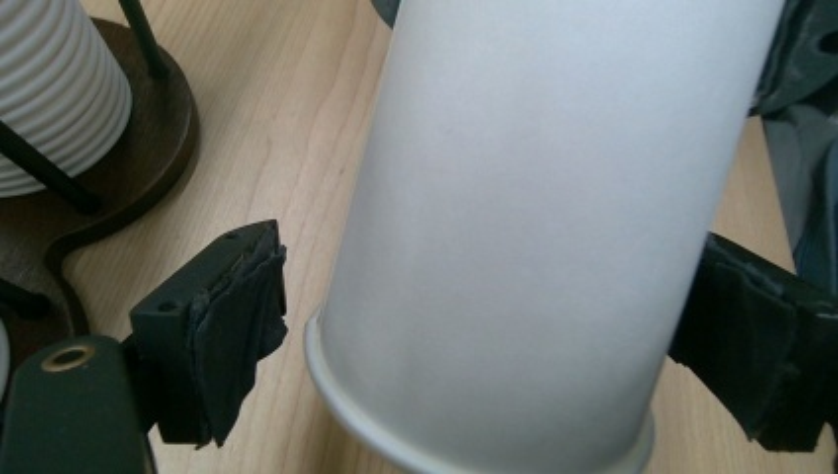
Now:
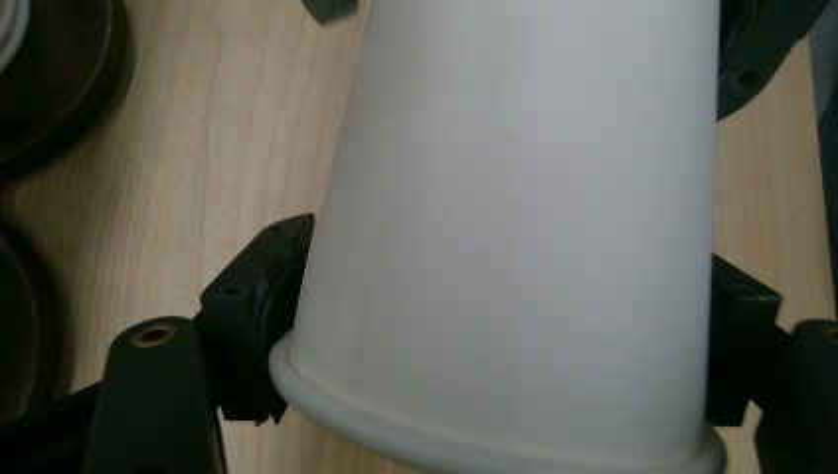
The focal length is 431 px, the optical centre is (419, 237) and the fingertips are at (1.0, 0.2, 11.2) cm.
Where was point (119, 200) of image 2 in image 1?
[163, 270]
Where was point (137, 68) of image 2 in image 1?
[198, 165]
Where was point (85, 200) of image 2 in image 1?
[135, 268]
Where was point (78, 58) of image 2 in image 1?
[156, 154]
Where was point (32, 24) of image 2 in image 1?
[128, 128]
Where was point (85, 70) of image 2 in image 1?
[160, 164]
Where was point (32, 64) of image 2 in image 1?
[122, 156]
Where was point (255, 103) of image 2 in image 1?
[290, 199]
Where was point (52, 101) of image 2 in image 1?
[129, 186]
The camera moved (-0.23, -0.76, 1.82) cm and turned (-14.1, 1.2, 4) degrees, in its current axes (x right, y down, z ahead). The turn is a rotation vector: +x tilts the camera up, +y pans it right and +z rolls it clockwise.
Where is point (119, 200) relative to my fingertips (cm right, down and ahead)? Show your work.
In image 1: (163, 270)
Lens distortion: small
With the camera's turn undone = (163, 270) rotated by (14.1, -1.2, -4) degrees = (148, 182)
Disparity in x = 148 - 119 = 29 px
Pixels from centre = 148 - 419 = -271 px
Depth = (focal length × move right - pixels from centre × move ahead) / disparity = (431 × (-0.23) - (-271) × 1.82) / 29 = (-99.13 - (-493.22)) / 29 = 394.09 / 29 = 13.6 cm
Right of the camera = (x - centre x) × depth / focal length = (119 - 419) × 13.6 / 431 = -9.5 cm
Down from the camera = (y - centre y) × depth / focal length = (200 - 237) × 13.6 / 431 = -1.2 cm
Offset = (right, down, depth) - fingertips = (-9.5, -1.2, 13.6) - (1.0, 0.2, 11.2) = (-10.5, -1.4, 2.4) cm
Would the fingertips close on that exact spot? no
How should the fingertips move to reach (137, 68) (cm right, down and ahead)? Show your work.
In image 1: (198, 165)
Lens distortion: small
With the camera's turn undone = (198, 165) rotated by (14.1, -1.2, -4) degrees = (161, 65)
Disparity in x = 161 - 137 = 24 px
Pixels from centre = 161 - 419 = -258 px
Depth = (focal length × move right - pixels from centre × move ahead) / disparity = (431 × (-0.23) - (-258) × 1.82) / 24 = (-99.13 - (-469.56)) / 24 = 370.43 / 24 = 15.4 cm
Right of the camera ≈ -10.2 cm
Down from the camera ≈ -6.2 cm
Offset = (right, down, depth) - fingertips = (-10.2, -6.2, 15.4) - (1.0, 0.2, 11.2) = (-11.2, -6.4, 4.2) cm
Would the fingertips close on that exact spot? no
